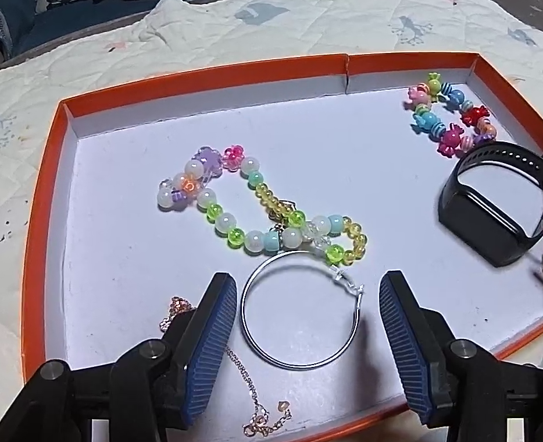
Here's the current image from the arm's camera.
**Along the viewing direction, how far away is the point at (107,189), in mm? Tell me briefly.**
Along the camera's viewing axis, the point at (107,189) is 179 millimetres out.

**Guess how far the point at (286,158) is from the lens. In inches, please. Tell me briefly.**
Seen from the camera, the point at (286,158) lies at a depth of 7.6 inches.

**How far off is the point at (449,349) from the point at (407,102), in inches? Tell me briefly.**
Measured point to point, the point at (407,102) and the point at (449,349) are 7.6 inches apart.

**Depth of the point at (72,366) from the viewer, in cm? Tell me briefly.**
The point at (72,366) appears at a camera distance of 12.9 centimetres.

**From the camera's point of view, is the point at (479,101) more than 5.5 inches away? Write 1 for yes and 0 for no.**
1

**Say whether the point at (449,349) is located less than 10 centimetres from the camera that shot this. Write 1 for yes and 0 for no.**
1

